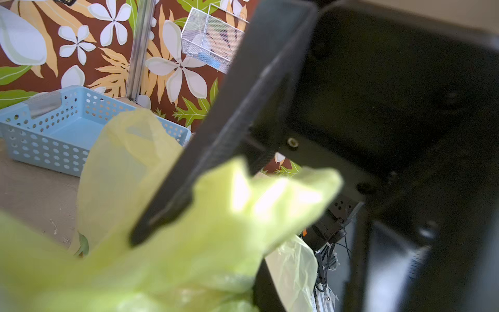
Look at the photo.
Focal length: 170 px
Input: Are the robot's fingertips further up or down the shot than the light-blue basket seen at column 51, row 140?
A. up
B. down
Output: B
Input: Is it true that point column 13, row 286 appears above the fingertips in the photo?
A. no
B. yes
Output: A
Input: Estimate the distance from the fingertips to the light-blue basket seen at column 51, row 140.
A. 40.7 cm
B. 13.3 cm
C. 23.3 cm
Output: A
